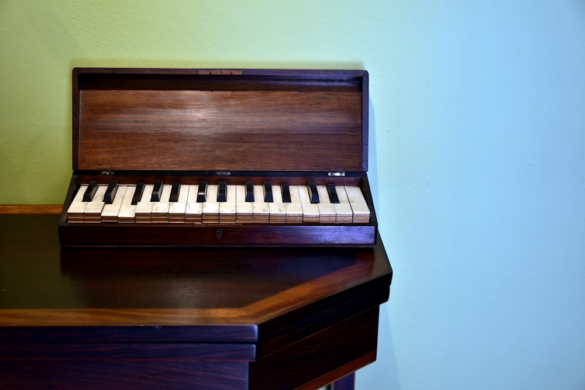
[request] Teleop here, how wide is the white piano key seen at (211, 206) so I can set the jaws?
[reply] roughly 0.02 m
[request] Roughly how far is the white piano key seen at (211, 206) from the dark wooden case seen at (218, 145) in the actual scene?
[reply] roughly 0.12 m
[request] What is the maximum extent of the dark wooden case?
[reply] roughly 0.43 m
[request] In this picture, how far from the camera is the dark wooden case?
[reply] roughly 1.35 m
